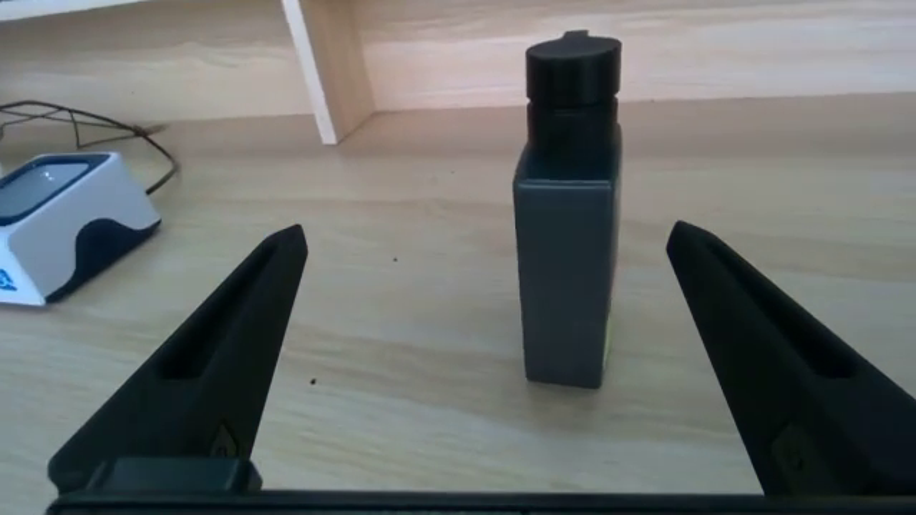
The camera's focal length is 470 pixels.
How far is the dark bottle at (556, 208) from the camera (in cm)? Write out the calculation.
True span ≈ 3.4 cm
Edge pixels: (514, 206), (619, 211)
Apparent span = √((619 - 514)² + (211 - 206)²) = 105 px
Depth = focal length · true span / apparent span = 470 · 3.4 / 105 = 15.2 cm
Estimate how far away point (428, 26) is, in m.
0.504
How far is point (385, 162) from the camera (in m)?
0.446
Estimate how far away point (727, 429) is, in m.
0.182
